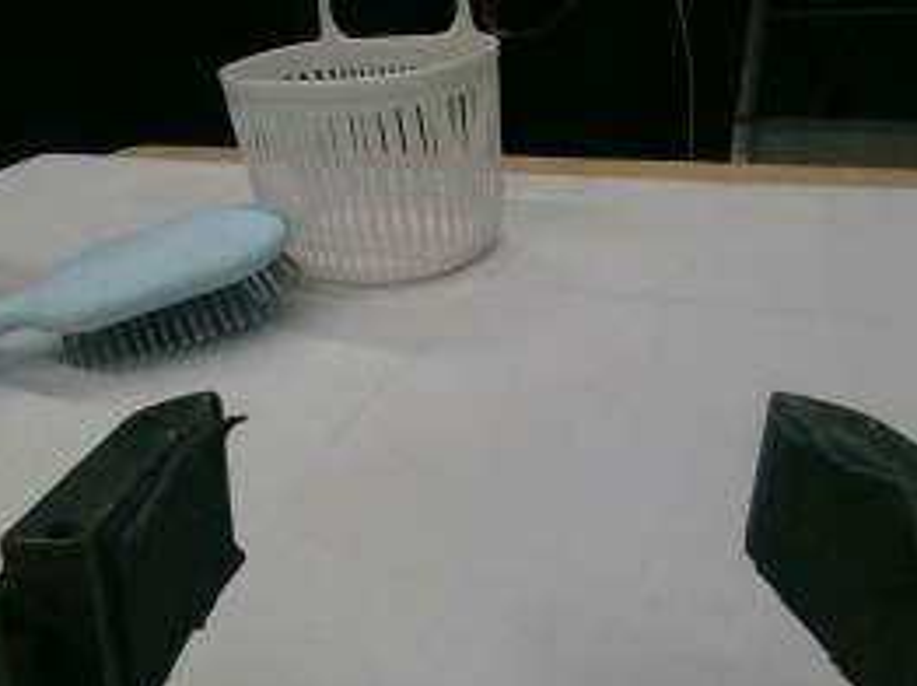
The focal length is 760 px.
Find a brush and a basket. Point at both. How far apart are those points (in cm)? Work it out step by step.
Brush: pixel (166, 288), depth ≈ 31.1 cm
Basket: pixel (362, 113), depth ≈ 30.9 cm
Offset across the image ≈ 10.7 cm
Depth offset = 31.1 - 30.9 = 0.2 cm
Total distance = sqrt(offset across the image^2 + depth offset^2) = sqrt(10.7^2 + 0.2^2) = 10.7 cm
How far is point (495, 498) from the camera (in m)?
0.227
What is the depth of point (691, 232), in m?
0.374
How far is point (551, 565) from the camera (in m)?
0.203
